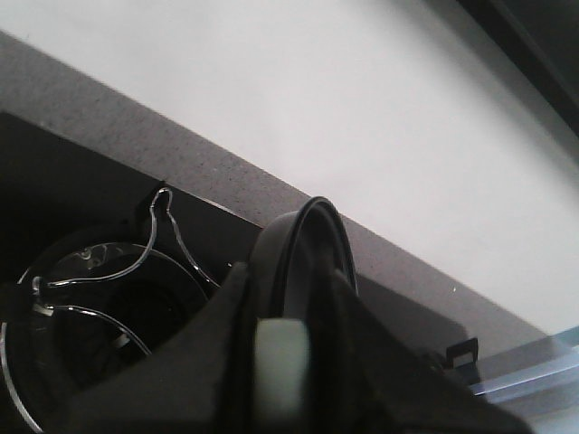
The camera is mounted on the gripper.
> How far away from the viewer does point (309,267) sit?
Close to 216 millimeters.
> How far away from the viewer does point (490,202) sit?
Close to 664 millimeters.
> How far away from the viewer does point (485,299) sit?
Close to 889 millimeters.
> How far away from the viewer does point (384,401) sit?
Close to 61 millimeters.
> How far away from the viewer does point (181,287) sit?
Close to 352 millimeters.
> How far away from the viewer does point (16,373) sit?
Close to 270 millimeters.
